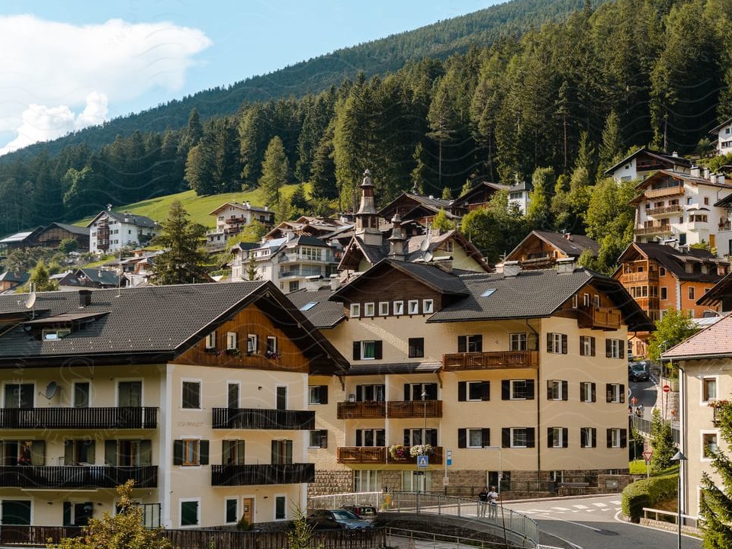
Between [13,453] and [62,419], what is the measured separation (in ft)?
16.2

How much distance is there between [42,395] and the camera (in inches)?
2122

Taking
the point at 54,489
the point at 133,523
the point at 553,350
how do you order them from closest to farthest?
1. the point at 133,523
2. the point at 54,489
3. the point at 553,350

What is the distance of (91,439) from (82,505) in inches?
106

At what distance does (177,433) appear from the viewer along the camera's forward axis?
50509 millimetres

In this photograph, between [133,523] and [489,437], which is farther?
[489,437]

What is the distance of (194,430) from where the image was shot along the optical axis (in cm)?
5124

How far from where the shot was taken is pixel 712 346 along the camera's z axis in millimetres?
53335

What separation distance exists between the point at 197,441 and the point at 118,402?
3.59m

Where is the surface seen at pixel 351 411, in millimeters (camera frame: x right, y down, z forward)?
(-814, 8081, 73191)

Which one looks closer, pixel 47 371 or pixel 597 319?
pixel 47 371

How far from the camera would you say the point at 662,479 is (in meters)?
55.8

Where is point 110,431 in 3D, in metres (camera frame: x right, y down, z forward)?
(-10.41, 6.42, 51.61)

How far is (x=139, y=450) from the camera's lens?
167ft

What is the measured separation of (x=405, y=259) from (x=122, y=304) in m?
25.4

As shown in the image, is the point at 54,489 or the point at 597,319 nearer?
the point at 54,489

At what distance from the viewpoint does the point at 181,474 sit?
50.6 m

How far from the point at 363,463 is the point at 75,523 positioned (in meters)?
23.4

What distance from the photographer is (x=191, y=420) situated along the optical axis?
51165 mm

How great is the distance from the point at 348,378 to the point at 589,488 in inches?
633

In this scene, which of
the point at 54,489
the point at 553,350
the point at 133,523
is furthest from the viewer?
the point at 553,350

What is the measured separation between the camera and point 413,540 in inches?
1947

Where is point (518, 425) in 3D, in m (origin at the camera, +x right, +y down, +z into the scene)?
(8.51, 8.40, 68.39)
